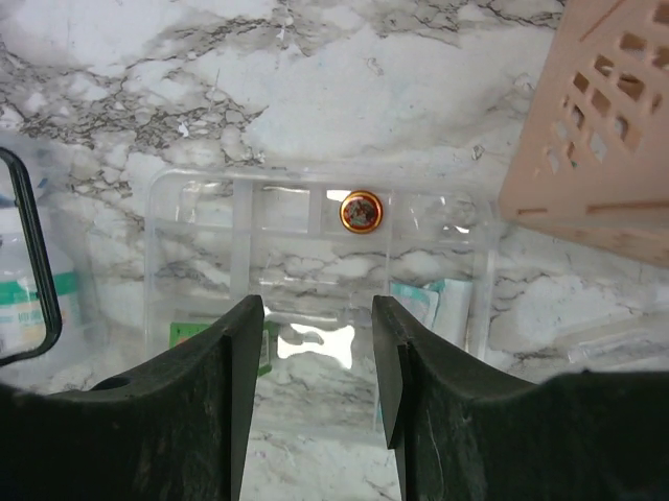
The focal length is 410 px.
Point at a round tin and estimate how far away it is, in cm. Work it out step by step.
Position in the image: (361, 211)
Endpoints: (340, 211), (382, 211)
Apparent span = 382 - 340 = 42 px
True span ≈ 2.5 cm
Distance from the camera = focal length * true span / apparent span = 410 * 2.5 / 42 = 24.4 cm
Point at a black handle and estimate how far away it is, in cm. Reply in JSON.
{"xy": [26, 204], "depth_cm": 20.5}
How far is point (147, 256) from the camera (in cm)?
27.7
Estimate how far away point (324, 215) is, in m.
0.256
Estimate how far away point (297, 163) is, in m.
0.256
